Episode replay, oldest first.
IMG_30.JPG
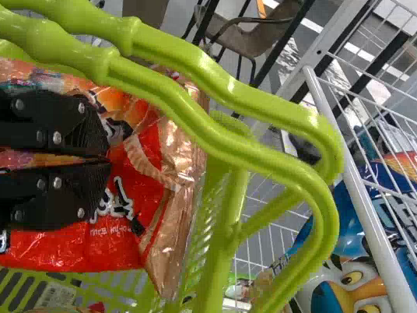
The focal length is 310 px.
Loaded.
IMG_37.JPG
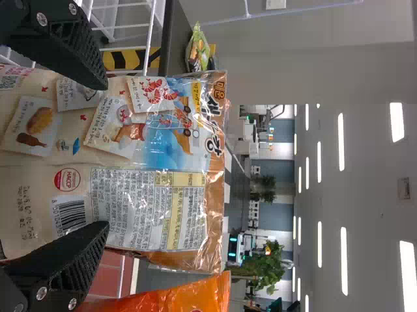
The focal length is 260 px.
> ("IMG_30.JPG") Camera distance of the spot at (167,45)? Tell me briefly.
It's 0.111 meters away.
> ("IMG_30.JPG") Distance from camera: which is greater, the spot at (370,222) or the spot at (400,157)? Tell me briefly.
The spot at (400,157), by depth.
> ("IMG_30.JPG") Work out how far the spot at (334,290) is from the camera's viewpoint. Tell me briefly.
It's 0.341 meters away.
